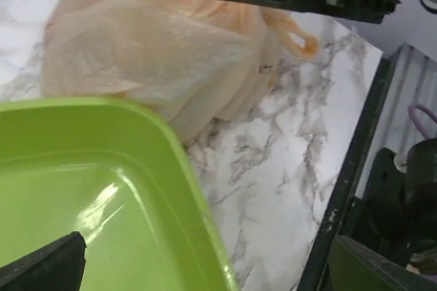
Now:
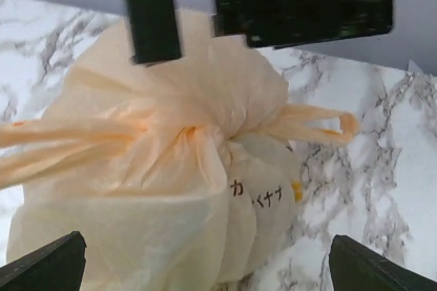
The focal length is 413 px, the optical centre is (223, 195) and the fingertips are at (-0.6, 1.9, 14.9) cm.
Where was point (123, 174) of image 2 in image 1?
[196, 8]
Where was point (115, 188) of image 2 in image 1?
[188, 15]
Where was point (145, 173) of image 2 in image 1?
[211, 12]
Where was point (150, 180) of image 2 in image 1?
[211, 19]
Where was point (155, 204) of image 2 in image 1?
[219, 32]
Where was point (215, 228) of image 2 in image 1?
[245, 65]
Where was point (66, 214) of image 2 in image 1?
[151, 18]
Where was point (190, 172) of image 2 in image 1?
[235, 25]
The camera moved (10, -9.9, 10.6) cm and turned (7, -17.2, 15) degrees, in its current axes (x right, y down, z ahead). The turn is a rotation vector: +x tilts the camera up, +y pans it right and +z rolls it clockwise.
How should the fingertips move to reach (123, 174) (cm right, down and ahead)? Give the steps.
Same point in image 1: (196, 8)
Lens distortion: small
Without the rotation = (196, 8) rotated by (-7, 17.2, -15) degrees = (279, 61)
Shift in x = 279 - 123 = 156 px
Pixels from centre = 279 - 223 = 56 px
Depth = (focal length * move right - pixels from centre * move ahead) / shift = (413 * 10 - 56 * 10.6) / 156 = (4130 - 593.6) / 156 = 3536.4 / 156 = 22.7 cm
Right of the camera = (x - centre x) * depth / focal length = (123 - 223) * 22.7 / 413 = -5.5 cm
Down from the camera = (y - centre y) * depth / focal length = (174 - 195) * 22.7 / 413 = -1.2 cm
From the fingertips = (right, down, depth) - fingertips = (-5.5, -1.2, 22.7) - (-0.6, 1.9, 14.9) = (-4.9, -3.1, 7.8) cm
Between the fingers? no
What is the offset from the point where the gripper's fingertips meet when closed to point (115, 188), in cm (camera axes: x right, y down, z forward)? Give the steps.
Same point in image 1: (188, 15)
Lens distortion: small
Without the rotation = (188, 15) rotated by (-7, 17.2, -15) degrees = (273, 70)
Shift in x = 273 - 115 = 158 px
Pixels from centre = 273 - 223 = 50 px
Depth = (focal length * move right - pixels from centre * move ahead) / shift = (413 * 10 - 50 * 10.6) / 158 = (4130 - 530) / 158 = 3600 / 158 = 22.8 cm
Right of the camera = (x - centre x) * depth / focal length = (115 - 223) * 22.8 / 413 = -6.0 cm
Down from the camera = (y - centre y) * depth / focal length = (188 - 195) * 22.8 / 413 = -0.4 cm
From the fingertips = (right, down, depth) - fingertips = (-6.0, -0.4, 22.8) - (-0.6, 1.9, 14.9) = (-5.4, -2.3, 7.9) cm
Between the fingers? no
